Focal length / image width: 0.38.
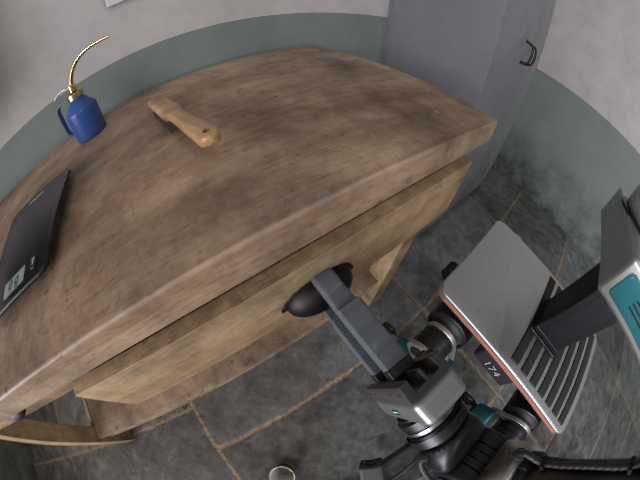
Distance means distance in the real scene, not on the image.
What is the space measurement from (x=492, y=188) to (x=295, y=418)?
1991 millimetres

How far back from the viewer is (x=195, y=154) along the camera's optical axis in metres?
0.235

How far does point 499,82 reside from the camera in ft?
1.946

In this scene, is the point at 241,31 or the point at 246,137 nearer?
the point at 246,137

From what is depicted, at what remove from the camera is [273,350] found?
69.9 centimetres

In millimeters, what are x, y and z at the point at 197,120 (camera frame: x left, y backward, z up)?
(127, -208, 124)

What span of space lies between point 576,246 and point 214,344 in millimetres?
2532

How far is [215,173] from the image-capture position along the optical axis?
8.44 inches

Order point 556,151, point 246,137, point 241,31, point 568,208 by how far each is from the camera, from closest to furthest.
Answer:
point 246,137 < point 241,31 < point 556,151 < point 568,208

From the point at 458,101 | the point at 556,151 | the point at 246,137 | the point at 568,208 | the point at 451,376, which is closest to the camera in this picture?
the point at 451,376

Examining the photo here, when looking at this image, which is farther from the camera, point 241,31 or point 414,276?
point 414,276

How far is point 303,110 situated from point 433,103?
8.99 inches

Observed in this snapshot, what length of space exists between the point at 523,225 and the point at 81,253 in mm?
2107

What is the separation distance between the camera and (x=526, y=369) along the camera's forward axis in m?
0.339

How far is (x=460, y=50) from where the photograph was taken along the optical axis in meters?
0.526

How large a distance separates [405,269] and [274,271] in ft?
3.444

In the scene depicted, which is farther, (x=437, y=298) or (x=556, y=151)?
(x=556, y=151)

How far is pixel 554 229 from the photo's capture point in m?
1.337

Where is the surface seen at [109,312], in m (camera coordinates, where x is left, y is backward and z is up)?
(0.160, -0.130, -0.055)

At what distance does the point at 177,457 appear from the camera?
595 mm

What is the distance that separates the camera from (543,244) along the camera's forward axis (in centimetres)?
124.8

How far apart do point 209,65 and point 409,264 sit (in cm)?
117.6

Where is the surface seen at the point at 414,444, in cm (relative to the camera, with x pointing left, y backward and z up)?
(-9.0, -16.1, -19.5)
